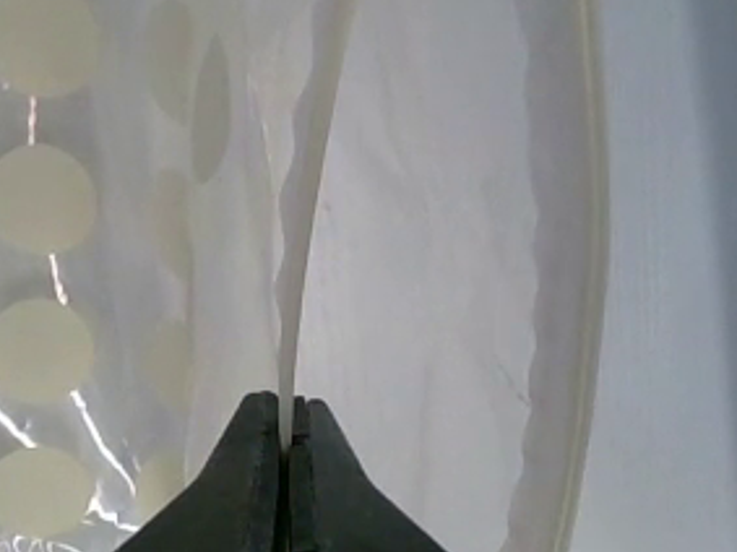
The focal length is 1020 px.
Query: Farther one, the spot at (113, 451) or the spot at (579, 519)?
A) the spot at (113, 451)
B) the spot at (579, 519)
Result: B
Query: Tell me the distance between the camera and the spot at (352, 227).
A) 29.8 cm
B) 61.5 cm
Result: A
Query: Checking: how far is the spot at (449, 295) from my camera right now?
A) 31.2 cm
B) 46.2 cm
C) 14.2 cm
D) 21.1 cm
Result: A
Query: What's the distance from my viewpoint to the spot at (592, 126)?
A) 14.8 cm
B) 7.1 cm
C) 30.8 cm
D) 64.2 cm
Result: C
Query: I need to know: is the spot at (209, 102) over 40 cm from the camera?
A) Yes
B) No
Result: B
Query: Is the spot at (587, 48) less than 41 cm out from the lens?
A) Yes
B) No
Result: A
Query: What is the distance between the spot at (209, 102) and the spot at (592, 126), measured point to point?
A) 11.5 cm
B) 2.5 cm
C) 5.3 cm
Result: A
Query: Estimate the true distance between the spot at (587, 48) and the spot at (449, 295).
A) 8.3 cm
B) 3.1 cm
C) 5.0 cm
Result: A
